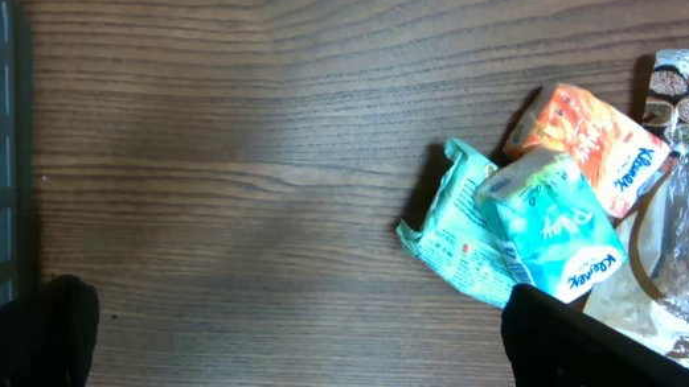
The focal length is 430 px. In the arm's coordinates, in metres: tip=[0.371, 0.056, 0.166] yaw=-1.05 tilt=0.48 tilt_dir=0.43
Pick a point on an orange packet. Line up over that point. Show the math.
Orange packet: pixel (569, 123)
Spot straight below the gripper: (281, 209)
Gap right in the picture ≈ 0.168 m
Gap up in the picture ≈ 0.055 m
Picture right, in the arm's axes = (cos(yaw), sin(yaw)) = (cos(-1.05), sin(-1.05)) = (0.498, -0.867)
Picture up, in the arm's axes = (-sin(yaw), cos(yaw)) = (0.867, 0.498)
Move = gap right × picture right + gap up × picture up = 0.168 × (0.498, -0.867) + 0.055 × (0.867, 0.498) = (0.131, -0.118) m
Target = tip + move = (0.371, 0.056) + (0.131, -0.118) = (0.502, -0.062) m
Length of the move = √(0.131² + (-0.118)²) = 0.176 m
Lined up already (within 0.02 m)? 0.176 ≥ 0.02, so no
